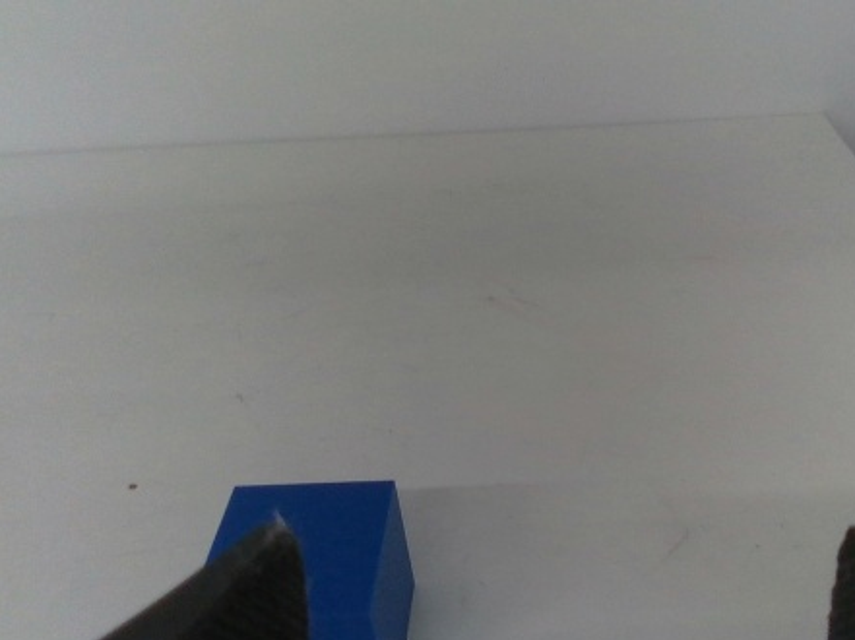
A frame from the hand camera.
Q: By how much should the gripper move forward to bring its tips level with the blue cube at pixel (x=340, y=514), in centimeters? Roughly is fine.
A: Estimated 13 centimeters.
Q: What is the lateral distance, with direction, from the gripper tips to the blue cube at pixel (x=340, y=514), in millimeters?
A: It's 64 millimeters to the left.
